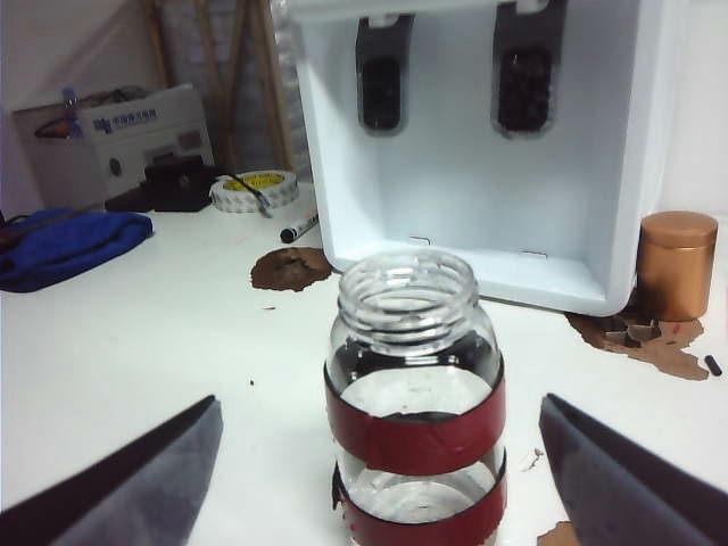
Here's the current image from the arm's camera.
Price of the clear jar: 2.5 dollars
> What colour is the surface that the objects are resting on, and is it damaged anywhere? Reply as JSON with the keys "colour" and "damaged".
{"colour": "white", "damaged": true}
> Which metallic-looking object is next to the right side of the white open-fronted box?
A copper-coloured cylinder is next to it.
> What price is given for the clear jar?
2.5 dollars
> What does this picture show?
An open clear jar with red bands stands on a white surface between two dark gripper fingers, with a white open-fronted box, a copper-coloured cylinder, a roll of tape and other items behind it.
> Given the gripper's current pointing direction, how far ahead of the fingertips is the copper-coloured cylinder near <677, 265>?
Approximately 24.1 centimetres.
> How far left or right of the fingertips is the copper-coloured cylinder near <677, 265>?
20.9 centimetres right, more or less.
